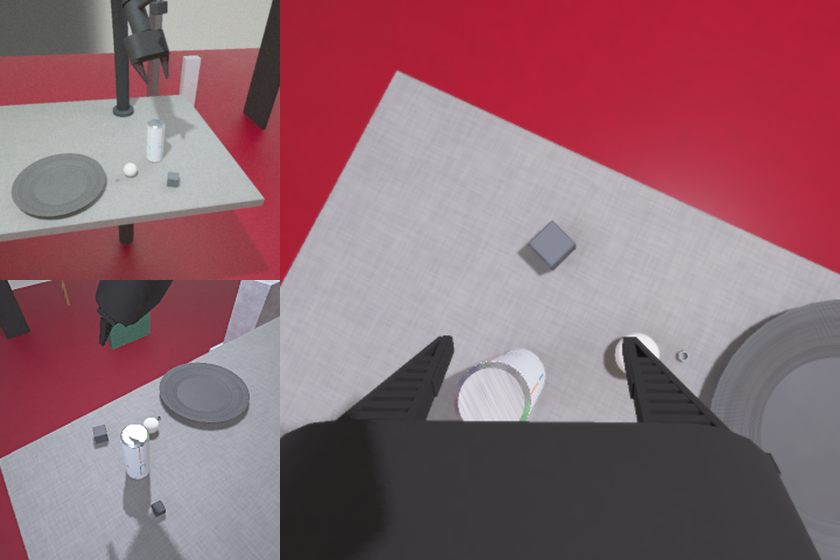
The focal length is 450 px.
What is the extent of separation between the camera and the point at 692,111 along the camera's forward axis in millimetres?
1348

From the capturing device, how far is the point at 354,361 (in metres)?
0.443

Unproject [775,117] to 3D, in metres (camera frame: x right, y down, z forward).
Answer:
(0.643, -0.488, 1.336)

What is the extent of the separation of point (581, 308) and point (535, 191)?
4.93 inches

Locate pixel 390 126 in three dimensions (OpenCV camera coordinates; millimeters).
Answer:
(-177, -160, 461)

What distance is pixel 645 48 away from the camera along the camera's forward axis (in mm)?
1370

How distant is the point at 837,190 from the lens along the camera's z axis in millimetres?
1311

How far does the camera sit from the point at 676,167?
1.337m

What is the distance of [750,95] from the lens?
1344mm

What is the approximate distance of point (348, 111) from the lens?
1396 millimetres

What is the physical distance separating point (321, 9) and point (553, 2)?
2.479ft

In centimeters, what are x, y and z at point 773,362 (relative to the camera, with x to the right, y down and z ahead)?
(19.7, 7.6, 41.6)

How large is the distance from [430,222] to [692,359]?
0.291m

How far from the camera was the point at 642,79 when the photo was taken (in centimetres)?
136.3

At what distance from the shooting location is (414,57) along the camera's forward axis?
4.596 ft
